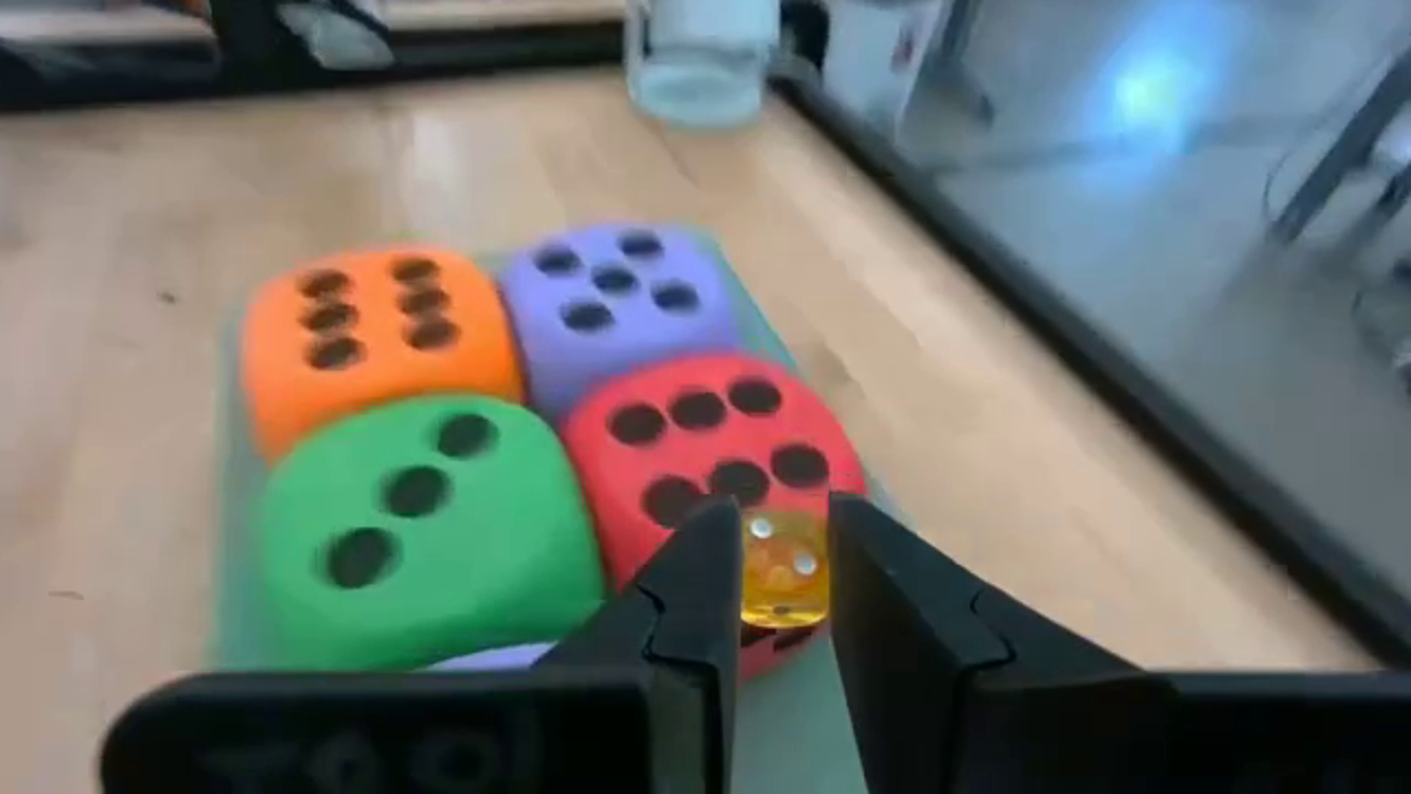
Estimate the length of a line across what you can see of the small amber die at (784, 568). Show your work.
Actual size ≈ 1.6 cm
Edge pixels: (784, 512), (784, 629)
Apparent size = 629 - 512 = 117 px
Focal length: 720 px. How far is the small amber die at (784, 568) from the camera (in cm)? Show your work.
Distance from the camera = focal length × actual size / apparent size = 720 × 1.6 / 117 = 9.8 cm
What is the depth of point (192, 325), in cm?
33.1
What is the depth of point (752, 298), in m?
0.379
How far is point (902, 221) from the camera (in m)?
0.448
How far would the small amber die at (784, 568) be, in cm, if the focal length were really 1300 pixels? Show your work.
Distance from the camera = focal length × actual size / apparent size = 1300 × 1.6 / 117 = 17.8 cm
